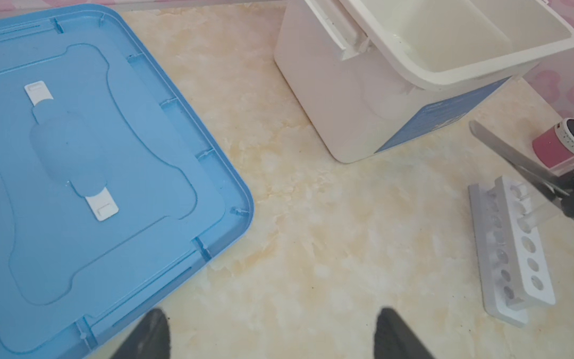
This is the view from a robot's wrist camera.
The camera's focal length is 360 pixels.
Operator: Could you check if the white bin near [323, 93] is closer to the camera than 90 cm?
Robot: yes
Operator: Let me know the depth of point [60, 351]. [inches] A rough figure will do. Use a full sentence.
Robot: Point [60, 351] appears at a camera distance of 11 in.
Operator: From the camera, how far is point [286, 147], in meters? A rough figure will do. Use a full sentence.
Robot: The depth of point [286, 147] is 0.43 m.
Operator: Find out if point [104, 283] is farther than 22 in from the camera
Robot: no
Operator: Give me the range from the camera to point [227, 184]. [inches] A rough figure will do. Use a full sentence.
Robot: In this image, the depth of point [227, 184] is roughly 15 in.
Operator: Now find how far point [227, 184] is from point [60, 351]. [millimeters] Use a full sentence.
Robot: The distance of point [60, 351] from point [227, 184] is about 185 mm.
